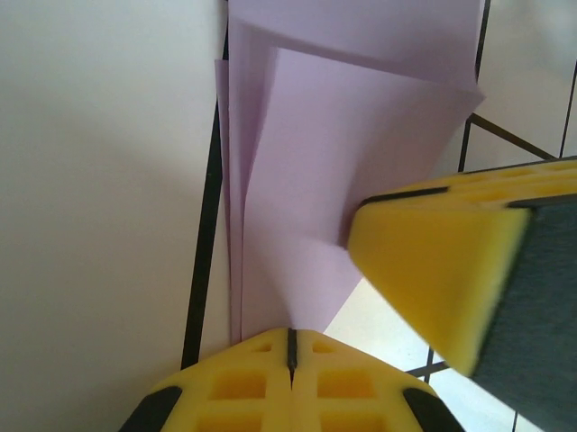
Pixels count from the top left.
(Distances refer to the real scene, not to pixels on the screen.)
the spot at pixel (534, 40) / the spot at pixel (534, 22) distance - 0.7 cm.
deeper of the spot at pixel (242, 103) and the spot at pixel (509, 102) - The spot at pixel (509, 102).
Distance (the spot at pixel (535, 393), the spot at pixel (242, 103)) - 8.2 cm.
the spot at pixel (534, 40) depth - 15.9 cm.
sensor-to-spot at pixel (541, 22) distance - 16.2 cm.
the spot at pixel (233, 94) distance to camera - 7.9 cm.
